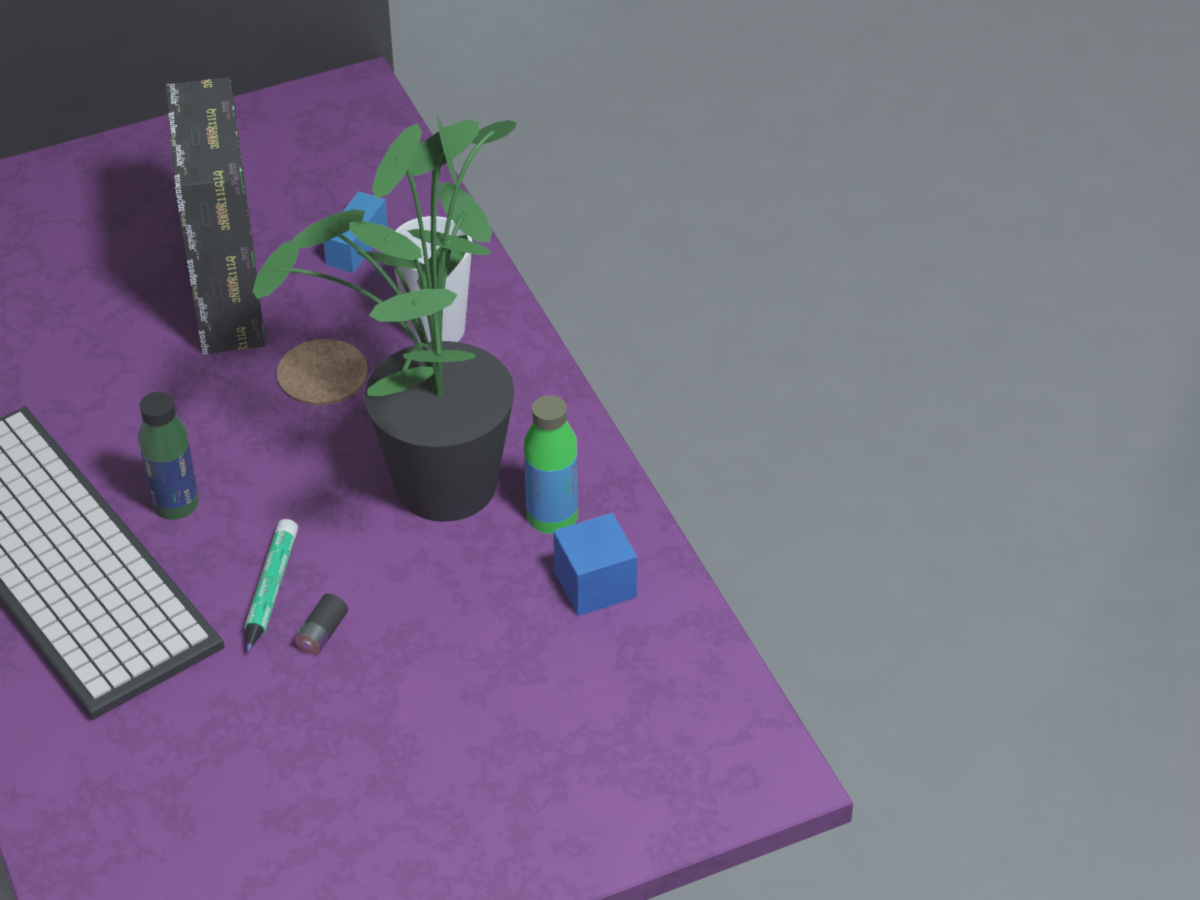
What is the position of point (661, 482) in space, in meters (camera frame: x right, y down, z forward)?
(0.078, 0.041, 3.166)

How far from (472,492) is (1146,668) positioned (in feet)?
3.491

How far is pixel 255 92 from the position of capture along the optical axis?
8.858ft

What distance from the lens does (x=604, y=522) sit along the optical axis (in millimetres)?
2193

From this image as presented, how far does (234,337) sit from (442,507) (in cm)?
31.0

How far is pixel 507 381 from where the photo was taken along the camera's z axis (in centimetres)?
222.4

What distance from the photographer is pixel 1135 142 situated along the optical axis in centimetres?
362.6

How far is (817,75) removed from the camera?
3736mm

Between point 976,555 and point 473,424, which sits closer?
point 473,424

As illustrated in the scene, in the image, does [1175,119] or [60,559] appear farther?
[1175,119]

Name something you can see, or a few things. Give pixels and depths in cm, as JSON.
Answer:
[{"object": "marker", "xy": [270, 581], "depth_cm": 219.7}]

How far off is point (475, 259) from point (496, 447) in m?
0.353

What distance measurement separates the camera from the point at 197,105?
92.39 inches

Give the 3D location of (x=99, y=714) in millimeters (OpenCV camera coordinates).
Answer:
(-422, 223, 2114)

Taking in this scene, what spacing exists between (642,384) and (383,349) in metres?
0.902

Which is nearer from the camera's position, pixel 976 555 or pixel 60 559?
pixel 60 559

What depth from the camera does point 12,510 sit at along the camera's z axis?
2.258 m

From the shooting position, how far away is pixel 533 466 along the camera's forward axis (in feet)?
7.225
